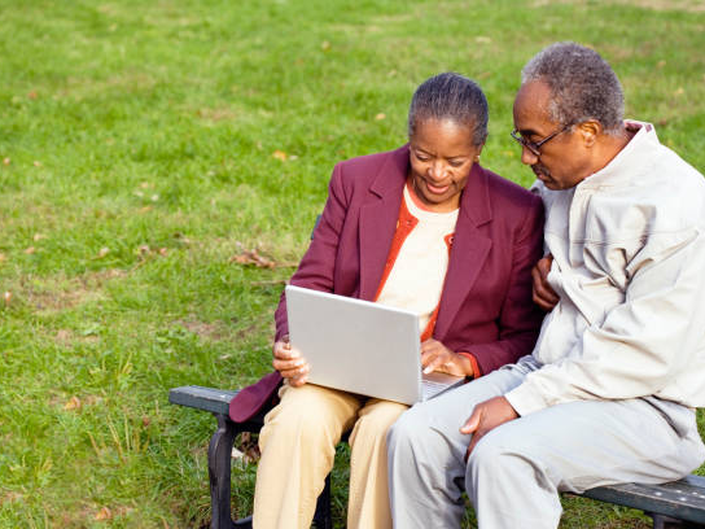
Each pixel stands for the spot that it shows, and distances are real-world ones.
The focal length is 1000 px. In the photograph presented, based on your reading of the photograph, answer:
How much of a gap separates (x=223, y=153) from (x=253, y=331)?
2595 millimetres

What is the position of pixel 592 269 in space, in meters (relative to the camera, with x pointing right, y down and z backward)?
(0.75, 0.01, -3.10)

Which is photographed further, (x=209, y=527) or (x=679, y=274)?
(x=209, y=527)

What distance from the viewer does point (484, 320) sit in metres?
3.50

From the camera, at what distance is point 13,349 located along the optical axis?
4.91 metres

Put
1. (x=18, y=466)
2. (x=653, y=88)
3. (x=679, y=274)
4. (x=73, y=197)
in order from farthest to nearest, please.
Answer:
(x=653, y=88) → (x=73, y=197) → (x=18, y=466) → (x=679, y=274)

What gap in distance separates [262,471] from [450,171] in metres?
1.18

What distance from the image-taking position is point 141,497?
12.8 feet

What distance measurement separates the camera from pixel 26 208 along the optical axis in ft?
21.7

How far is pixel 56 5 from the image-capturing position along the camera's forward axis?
1223 centimetres

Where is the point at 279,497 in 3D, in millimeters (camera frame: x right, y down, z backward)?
(-230, 730, -3135)

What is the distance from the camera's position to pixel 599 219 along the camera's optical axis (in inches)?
121

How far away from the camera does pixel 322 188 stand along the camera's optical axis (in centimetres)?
666

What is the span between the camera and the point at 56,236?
617 centimetres

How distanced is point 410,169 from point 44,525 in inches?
75.1

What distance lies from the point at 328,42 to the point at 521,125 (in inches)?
286

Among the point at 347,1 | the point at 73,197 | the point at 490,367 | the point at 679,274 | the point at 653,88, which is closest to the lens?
the point at 679,274

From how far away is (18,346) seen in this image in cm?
495

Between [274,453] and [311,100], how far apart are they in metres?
5.76

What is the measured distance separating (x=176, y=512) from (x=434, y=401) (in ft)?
4.37

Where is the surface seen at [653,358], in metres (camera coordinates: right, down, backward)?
(0.87, 0.27, -2.86)

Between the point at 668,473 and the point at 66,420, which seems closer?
the point at 668,473

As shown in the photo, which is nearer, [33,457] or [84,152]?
[33,457]
